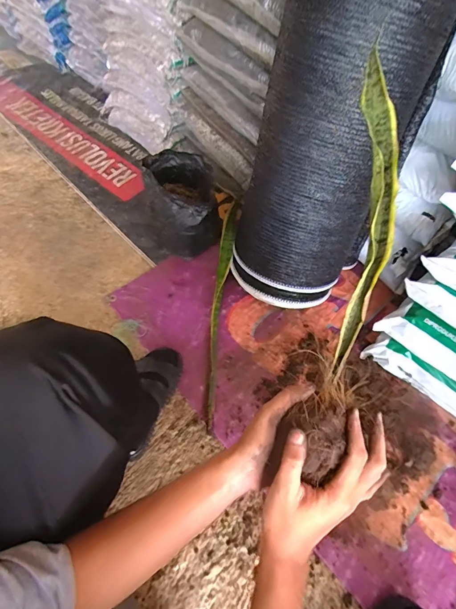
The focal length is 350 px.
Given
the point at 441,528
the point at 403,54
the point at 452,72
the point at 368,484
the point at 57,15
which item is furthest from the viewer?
the point at 57,15

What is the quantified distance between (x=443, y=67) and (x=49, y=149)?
1047 mm

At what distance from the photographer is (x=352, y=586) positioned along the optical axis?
0.595 meters

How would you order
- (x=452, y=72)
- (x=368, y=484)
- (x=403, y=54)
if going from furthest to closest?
1. (x=452, y=72)
2. (x=403, y=54)
3. (x=368, y=484)

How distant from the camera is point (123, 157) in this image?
44.22 inches

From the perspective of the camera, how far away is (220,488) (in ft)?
1.123

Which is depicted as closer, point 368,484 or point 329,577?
point 368,484

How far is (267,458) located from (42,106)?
1.380 meters

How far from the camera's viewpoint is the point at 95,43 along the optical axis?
118.6cm

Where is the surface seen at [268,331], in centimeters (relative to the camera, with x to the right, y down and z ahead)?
(9.7, 6.4, 85.1)

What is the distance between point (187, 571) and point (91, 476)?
1.239ft

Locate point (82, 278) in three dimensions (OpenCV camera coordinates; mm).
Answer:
(-365, -64, 885)

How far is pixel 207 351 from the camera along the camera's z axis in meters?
0.806

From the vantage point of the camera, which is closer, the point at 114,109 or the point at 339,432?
the point at 339,432

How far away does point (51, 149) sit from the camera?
1.092 meters

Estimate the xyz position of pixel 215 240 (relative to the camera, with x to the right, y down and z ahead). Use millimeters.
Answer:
(-34, -171, 941)

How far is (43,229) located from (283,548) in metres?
0.951

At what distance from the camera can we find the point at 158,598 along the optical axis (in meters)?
0.579

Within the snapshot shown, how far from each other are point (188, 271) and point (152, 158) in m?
0.291

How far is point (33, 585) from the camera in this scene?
0.283 m

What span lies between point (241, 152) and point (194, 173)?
0.145 m

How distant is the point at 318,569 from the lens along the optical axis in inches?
23.88
